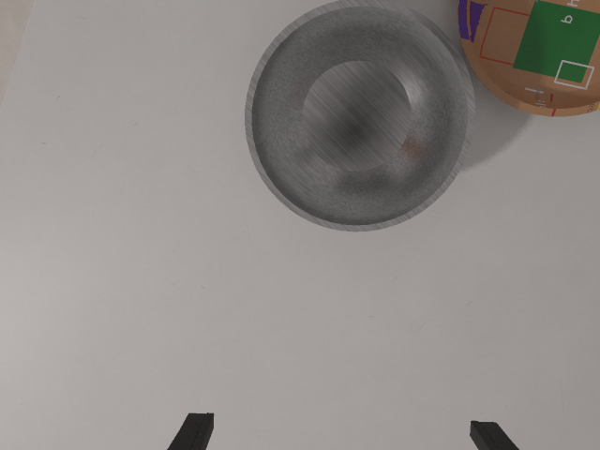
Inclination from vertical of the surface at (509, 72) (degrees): 90 degrees
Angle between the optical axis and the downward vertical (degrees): 18 degrees
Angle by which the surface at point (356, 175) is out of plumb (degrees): 52 degrees
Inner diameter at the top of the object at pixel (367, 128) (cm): 12.6 centimeters
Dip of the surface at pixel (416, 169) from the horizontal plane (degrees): 48 degrees
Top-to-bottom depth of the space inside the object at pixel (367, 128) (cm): 3.8 centimeters
